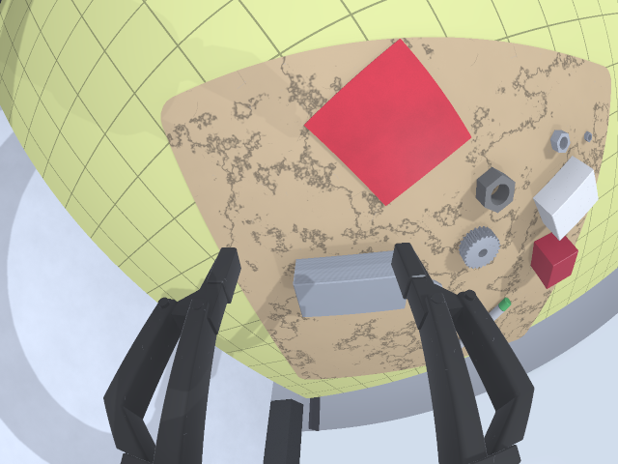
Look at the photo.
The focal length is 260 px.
Query: Looking at this photo, would you say the surface at (486, 229) is nearer to the camera than the tile at (390, 124)?
Result: No
Query: farther from camera: the nut at (501, 192) or the surface at (275, 87)? Reply in plain English.
Result: That's the nut at (501, 192).
Query: What's the straight distance from the nut at (501, 192) over to the block at (347, 284)? Reply in plain English.
Result: 162 millimetres
Query: Estimate how far from the lens the gear at (479, 243) is. Reply in plain English.
Result: The camera is 203 millimetres from the gear at (479, 243).
Query: When you look at this photo, can you tell me which of the two, the surface at (297, 365) or the block at (347, 284), is positioned farther away from the camera that took it? Reply in plain English.
Result: The surface at (297, 365) is the farther one.
Query: Any idea how far the gear at (479, 243) is from the tile at (390, 124)? Reply in plain English.
Result: Roughly 139 millimetres in a straight line.
Query: Checking: how far is the surface at (424, 242) from my camera right now? Reply in plain English.
Result: Its depth is about 225 millimetres.
